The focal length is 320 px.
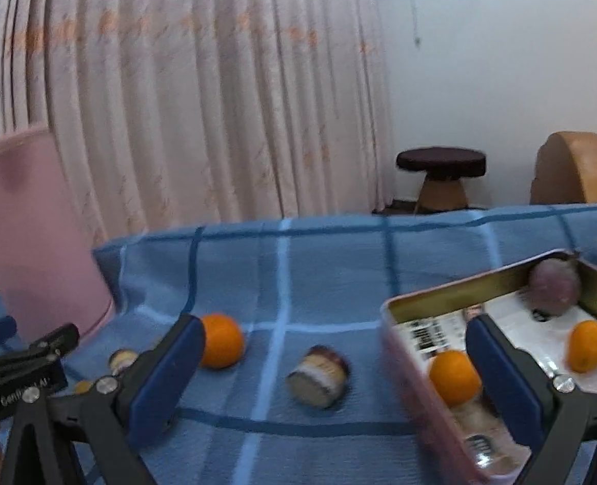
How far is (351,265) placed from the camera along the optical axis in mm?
297

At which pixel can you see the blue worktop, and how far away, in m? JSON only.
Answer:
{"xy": [292, 278], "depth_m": 0.304}

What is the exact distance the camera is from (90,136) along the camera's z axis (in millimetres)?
820

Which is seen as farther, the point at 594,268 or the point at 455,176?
the point at 455,176

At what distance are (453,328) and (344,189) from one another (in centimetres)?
188.5

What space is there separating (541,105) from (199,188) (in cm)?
229.0

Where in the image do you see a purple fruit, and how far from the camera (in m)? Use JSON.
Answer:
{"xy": [556, 286], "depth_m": 0.192}

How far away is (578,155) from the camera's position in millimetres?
826

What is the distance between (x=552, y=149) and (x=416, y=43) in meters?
1.441

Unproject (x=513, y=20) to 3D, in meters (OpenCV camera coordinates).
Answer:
(1.492, -1.600, 1.423)

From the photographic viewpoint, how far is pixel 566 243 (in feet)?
0.806

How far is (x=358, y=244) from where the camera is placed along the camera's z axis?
0.994ft

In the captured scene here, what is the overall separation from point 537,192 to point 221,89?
1900 millimetres

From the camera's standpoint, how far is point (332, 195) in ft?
6.333

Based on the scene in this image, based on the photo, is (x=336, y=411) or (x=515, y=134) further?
(x=515, y=134)

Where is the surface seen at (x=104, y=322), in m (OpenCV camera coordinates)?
(-0.218, 0.090, 0.295)

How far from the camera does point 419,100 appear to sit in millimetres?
2186

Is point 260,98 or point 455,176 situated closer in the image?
point 260,98

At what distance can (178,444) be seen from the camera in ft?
0.546
